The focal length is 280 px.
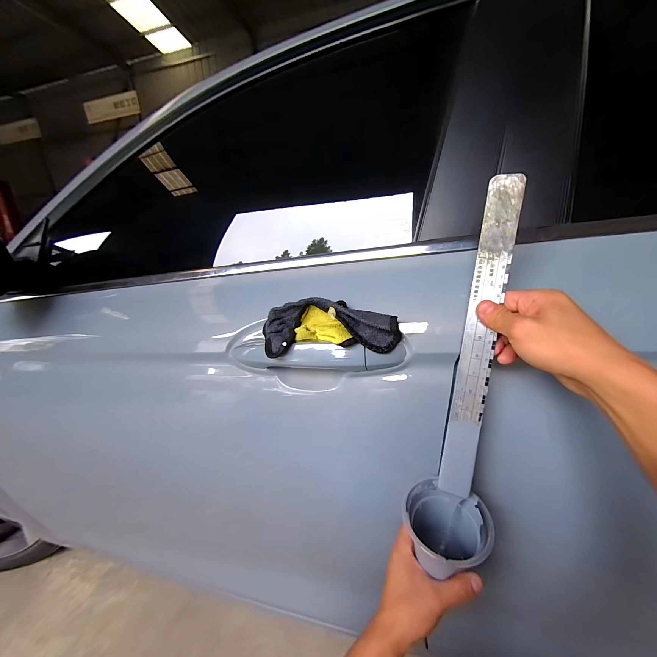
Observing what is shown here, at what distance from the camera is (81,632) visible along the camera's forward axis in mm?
786

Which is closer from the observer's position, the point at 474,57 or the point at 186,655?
the point at 474,57

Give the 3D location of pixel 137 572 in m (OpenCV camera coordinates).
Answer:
(-0.634, 0.810, 0.915)

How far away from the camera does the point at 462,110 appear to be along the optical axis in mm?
383

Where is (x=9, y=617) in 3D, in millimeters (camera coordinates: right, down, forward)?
(-940, 852, 812)

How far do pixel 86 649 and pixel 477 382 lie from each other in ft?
4.09

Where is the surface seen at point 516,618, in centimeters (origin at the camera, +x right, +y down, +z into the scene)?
(29.8, 46.0, 43.7)

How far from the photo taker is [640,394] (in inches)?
7.35

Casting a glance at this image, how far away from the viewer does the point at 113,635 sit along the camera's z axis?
774 millimetres

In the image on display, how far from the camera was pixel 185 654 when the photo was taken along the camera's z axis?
753mm

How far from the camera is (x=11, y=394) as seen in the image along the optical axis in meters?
0.80

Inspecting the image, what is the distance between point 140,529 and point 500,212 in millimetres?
1351

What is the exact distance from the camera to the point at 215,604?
84.1cm

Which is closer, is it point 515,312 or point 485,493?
point 515,312

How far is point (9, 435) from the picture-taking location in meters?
0.83

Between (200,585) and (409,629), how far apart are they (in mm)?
919

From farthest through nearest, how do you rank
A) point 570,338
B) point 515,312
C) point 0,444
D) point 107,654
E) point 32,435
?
point 32,435 > point 0,444 > point 107,654 > point 515,312 > point 570,338

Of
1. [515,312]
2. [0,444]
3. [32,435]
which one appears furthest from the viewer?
[32,435]

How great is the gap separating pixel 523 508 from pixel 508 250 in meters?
0.33

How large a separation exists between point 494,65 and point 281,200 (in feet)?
2.93

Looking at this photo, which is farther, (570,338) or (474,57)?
(474,57)

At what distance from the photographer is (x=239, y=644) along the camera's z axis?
0.75 meters

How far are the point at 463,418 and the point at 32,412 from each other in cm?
125.9
